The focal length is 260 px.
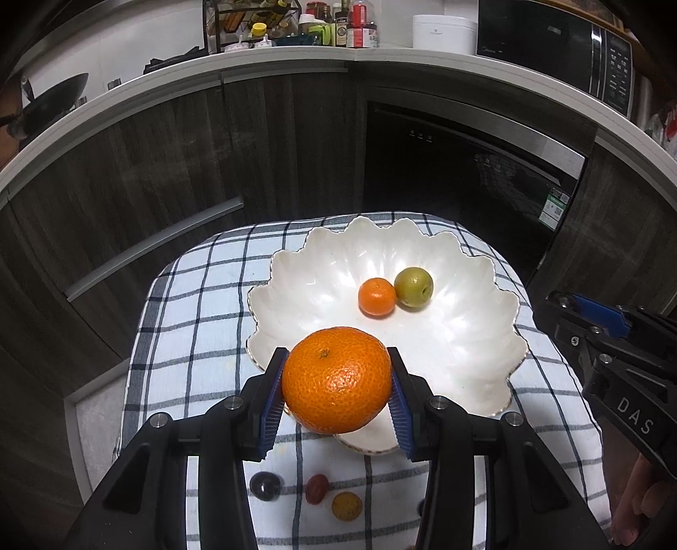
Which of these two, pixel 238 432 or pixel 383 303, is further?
pixel 383 303

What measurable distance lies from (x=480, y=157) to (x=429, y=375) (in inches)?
18.82

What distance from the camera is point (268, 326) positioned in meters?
0.250

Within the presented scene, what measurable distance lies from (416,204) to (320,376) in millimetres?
697

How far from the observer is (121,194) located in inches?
16.14

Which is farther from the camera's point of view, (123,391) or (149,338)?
(123,391)

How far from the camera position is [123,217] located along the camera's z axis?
0.444m

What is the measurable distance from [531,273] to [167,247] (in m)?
0.892

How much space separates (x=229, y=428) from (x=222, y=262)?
14.02 inches

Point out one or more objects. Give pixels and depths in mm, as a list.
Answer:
- scalloped bowl (465, 338): 272 mm
- big orange (336, 379): 84 mm

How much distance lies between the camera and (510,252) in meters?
0.501

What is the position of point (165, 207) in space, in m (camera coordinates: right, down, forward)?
(-0.411, -0.195, 0.510)

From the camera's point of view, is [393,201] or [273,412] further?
[393,201]

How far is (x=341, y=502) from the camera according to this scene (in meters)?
0.158

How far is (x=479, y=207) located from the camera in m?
0.520

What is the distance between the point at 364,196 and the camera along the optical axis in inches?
33.36

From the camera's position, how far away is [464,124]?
0.434 meters

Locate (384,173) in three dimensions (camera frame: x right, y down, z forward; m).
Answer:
(0.149, -0.346, 0.719)
